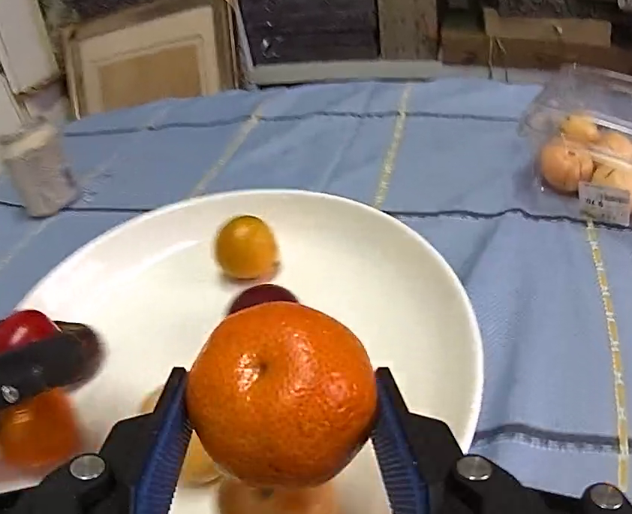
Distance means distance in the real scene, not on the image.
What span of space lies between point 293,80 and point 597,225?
1184mm

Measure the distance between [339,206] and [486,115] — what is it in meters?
0.235

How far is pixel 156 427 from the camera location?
0.084m

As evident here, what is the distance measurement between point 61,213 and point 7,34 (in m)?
1.239

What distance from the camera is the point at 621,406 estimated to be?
181mm

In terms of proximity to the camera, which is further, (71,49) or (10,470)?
(71,49)

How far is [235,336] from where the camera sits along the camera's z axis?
10.5 cm

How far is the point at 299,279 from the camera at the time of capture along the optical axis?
0.273 m

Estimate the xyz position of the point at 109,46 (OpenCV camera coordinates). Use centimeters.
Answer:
(-65.1, -68.4, 126.4)

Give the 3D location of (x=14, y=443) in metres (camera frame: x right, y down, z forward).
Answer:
(-0.139, 0.087, 0.168)

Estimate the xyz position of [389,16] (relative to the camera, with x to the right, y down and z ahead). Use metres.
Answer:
(0.212, -0.660, 1.139)

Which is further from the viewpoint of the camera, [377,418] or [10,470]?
[10,470]

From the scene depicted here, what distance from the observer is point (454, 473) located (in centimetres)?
7.3

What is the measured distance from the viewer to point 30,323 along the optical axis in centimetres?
16.0

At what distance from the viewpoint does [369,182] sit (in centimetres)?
36.0

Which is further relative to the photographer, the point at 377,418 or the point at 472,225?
the point at 472,225

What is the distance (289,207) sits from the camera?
29.4 centimetres

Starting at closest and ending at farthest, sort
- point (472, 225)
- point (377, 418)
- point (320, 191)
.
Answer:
point (377, 418)
point (472, 225)
point (320, 191)

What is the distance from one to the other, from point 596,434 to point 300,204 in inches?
8.54

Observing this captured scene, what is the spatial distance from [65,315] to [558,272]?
0.307 meters

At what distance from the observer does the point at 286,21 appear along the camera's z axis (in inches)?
47.59

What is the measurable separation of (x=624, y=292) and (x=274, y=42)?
1253 mm

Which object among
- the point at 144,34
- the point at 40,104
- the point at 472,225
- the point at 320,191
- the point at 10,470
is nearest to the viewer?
the point at 10,470
